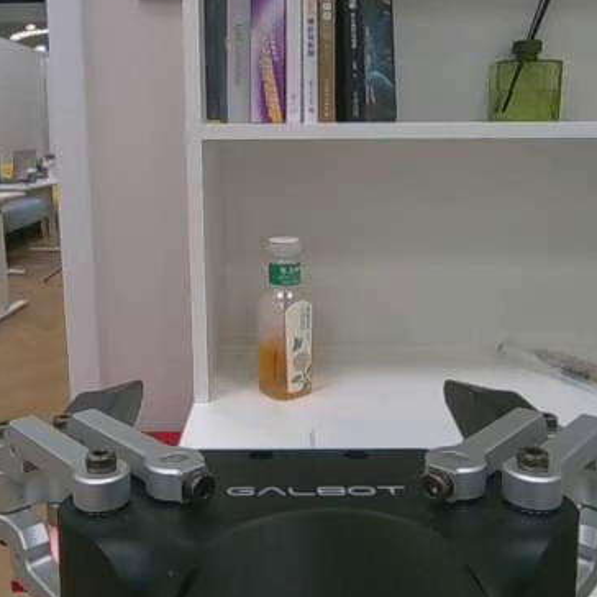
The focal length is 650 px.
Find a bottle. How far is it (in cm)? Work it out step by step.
Pixel: (286, 314)
Edge pixels: (285, 236), (285, 399)
Apparent size = 399 - 236 = 163 px
Physical size ~ 20.6 cm
Distance from the camera = focal length * physical size / apparent size = 650 * 20.6 / 163 = 82.1 cm
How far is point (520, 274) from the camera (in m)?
1.01
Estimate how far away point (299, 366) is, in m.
0.81
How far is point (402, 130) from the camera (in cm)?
54.3
